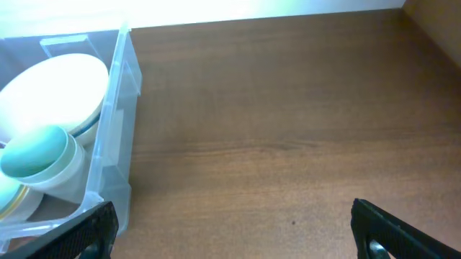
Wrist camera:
<question>Could you work out how far sideways the hand needs to shift to line up with the cup at <39, 155>? Reply in plain English.</question>
<answer>My estimate is 0.246 meters to the left.</answer>
<question>Report the distance the cup at <39, 155> lies ahead of the fingertips along the gripper's heading. Reply in plain English.</question>
<answer>Estimated 0.185 meters.</answer>
